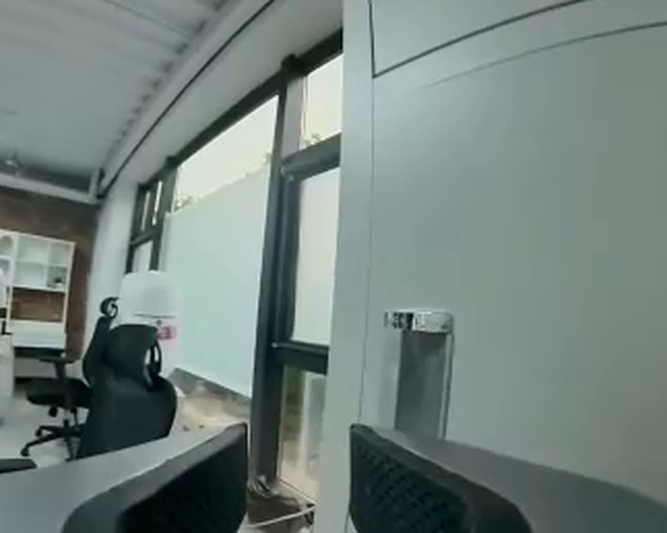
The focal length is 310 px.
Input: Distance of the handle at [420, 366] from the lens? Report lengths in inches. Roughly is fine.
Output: That's 7 inches.
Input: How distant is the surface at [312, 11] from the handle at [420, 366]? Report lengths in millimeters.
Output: About 1753 millimeters apart.
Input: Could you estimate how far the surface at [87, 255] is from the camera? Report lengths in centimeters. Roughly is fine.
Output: 334 centimeters.
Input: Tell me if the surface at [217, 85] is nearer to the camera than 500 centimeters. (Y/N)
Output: Y.
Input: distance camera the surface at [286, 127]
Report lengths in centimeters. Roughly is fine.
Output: About 154 centimeters.
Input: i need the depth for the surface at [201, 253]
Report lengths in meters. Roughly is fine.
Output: About 2.01 meters.
